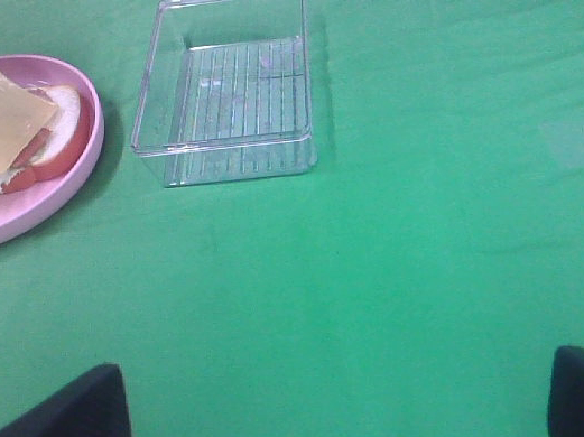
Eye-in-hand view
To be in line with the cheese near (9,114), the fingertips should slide 24.7 centimetres to the left.
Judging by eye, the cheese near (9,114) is 45.1 centimetres from the camera.
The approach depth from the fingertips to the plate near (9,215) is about 31.2 centimetres.
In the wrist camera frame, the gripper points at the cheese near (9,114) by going up.
